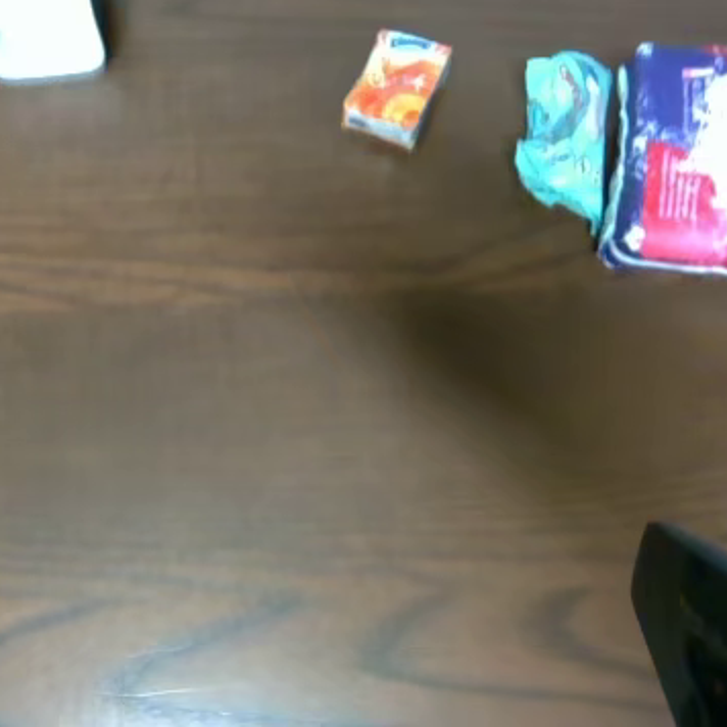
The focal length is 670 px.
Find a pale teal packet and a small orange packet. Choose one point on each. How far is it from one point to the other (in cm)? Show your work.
Pale teal packet: at (566, 80), depth ≈ 41.8 cm
Small orange packet: at (384, 105), depth ≈ 43.3 cm
Difference in the image plane ≈ 11.4 cm
Depth difference = 43.3 − 41.8 = 1.5 cm
Total distance = √(difference in the image plane² + depth difference²) = √(11.4² + 1.5²) = 11.5 cm
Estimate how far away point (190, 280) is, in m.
0.435
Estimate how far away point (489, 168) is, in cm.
45.1
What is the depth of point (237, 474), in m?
0.395
